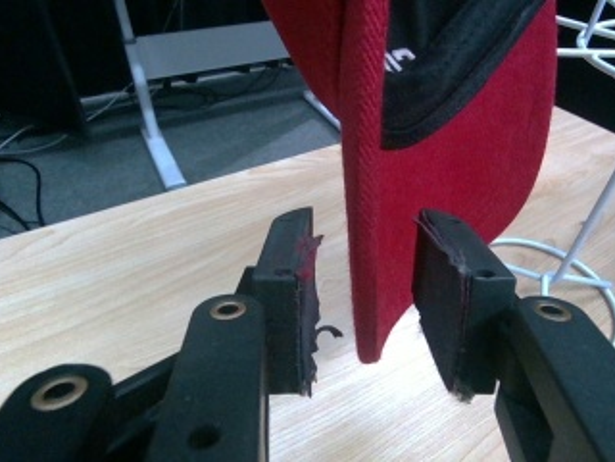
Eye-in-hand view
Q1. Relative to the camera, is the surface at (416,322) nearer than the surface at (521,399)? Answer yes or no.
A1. no

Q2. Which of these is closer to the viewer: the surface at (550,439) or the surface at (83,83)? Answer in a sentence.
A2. Between the surface at (550,439) and the surface at (83,83), the one that comes first in depth is the surface at (550,439).

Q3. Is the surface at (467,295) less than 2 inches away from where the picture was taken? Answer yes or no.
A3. no

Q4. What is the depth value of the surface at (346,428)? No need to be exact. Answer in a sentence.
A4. The range from the camera to the surface at (346,428) is 10 inches.

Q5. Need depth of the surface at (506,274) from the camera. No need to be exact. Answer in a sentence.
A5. The distance from the camera to the surface at (506,274) is 3 inches.

